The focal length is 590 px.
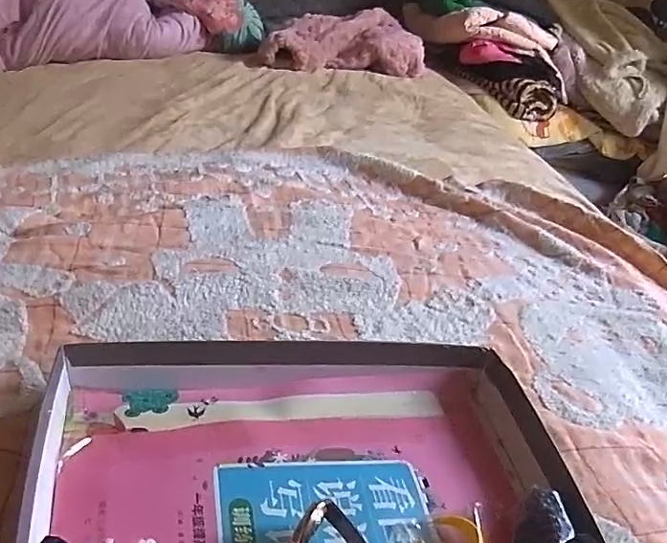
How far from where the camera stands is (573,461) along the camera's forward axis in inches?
14.92

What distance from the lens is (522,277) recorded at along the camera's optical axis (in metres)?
0.619

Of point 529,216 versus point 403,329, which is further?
point 529,216

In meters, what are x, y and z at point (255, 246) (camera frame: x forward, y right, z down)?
(0.567, -0.075, -0.025)

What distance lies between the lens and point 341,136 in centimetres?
93.8

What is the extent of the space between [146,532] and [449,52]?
5.583ft

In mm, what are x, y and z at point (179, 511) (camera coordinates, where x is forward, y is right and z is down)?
(293, -84, 128)

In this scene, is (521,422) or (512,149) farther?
(512,149)

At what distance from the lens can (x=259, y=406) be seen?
1.237ft

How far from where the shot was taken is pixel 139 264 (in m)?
0.507

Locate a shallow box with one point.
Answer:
(516, 406)

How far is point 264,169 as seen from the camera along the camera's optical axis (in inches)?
29.10

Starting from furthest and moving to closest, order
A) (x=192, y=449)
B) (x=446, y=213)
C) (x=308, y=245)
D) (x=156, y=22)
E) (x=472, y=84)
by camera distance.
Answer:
1. (x=472, y=84)
2. (x=156, y=22)
3. (x=446, y=213)
4. (x=308, y=245)
5. (x=192, y=449)

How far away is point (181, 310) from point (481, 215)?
0.426 metres

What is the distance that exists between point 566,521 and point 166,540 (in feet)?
0.723

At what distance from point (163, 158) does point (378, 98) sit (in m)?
0.604

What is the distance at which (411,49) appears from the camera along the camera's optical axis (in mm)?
1448

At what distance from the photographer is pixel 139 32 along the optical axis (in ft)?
4.254

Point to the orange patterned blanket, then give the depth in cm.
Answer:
[219, 254], 54.3 cm
